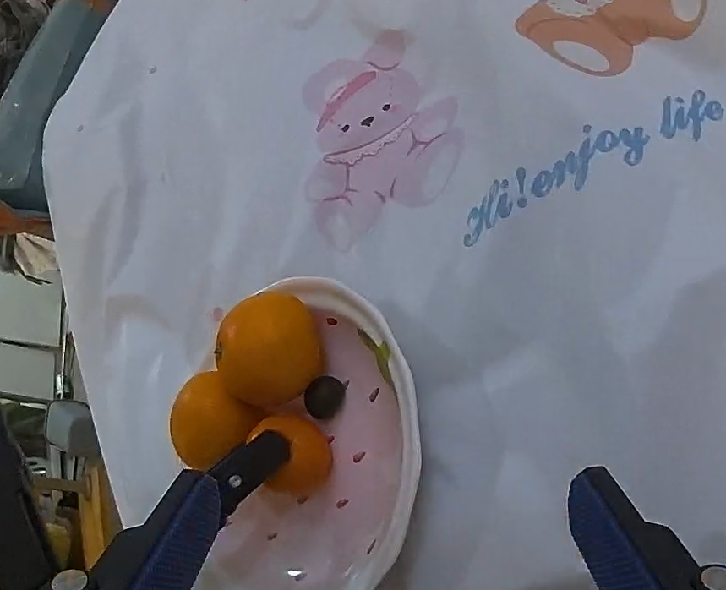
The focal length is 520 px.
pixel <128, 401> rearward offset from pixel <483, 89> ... 151 mm.
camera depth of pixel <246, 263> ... 348 mm.
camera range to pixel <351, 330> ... 273 mm.
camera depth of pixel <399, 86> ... 293 mm.
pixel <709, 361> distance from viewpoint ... 146 mm.
